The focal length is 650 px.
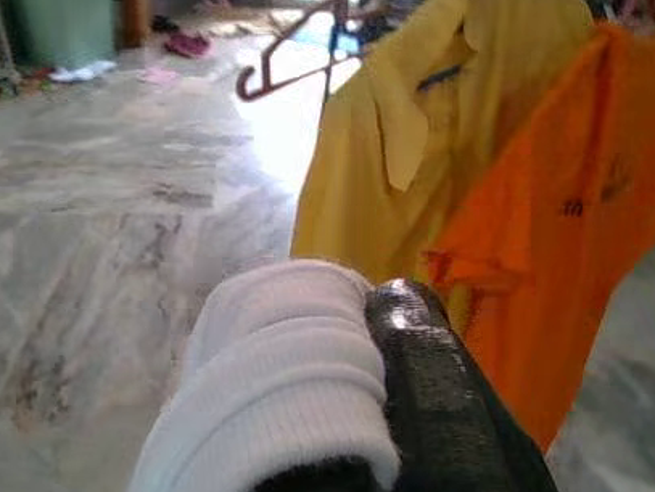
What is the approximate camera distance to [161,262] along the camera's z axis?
1.456 metres

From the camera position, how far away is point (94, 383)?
3.792 ft

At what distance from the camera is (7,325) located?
1.259 meters

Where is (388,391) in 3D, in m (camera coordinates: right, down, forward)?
(0.006, 0.016, 0.069)

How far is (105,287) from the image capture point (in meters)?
1.375

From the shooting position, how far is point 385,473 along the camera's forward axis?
0.209 ft

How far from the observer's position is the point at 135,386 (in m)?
1.156

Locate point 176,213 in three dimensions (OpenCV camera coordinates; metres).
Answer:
(-0.382, -0.081, 1.624)

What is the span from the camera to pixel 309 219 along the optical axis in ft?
1.917

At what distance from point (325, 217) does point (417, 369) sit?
1.634ft

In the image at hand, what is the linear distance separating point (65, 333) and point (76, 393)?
0.165 metres

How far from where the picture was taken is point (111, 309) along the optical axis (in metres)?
1.320

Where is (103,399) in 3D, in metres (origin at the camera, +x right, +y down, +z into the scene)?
(-0.401, 0.276, 1.126)

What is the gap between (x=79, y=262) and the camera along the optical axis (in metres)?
1.437
